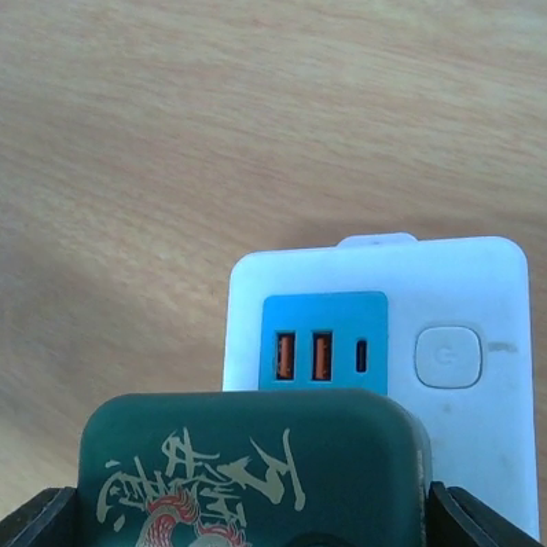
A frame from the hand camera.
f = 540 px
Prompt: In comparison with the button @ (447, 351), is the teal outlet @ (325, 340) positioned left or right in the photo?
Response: Left.

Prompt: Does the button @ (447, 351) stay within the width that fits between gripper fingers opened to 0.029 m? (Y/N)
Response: Y.

